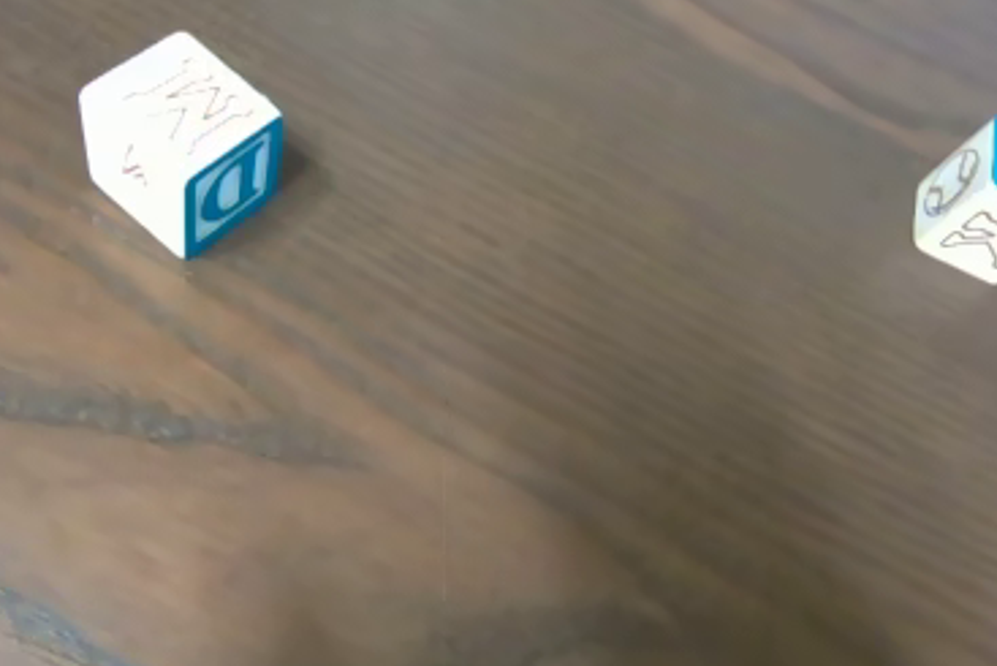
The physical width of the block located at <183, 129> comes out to 41 mm.
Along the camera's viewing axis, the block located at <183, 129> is 176 mm out.
